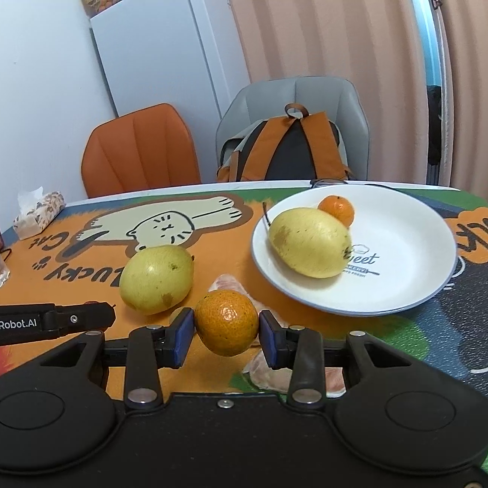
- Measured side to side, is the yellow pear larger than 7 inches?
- no
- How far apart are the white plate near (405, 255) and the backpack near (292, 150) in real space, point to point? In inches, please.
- 18.8 inches
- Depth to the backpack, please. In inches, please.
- 25.7 inches
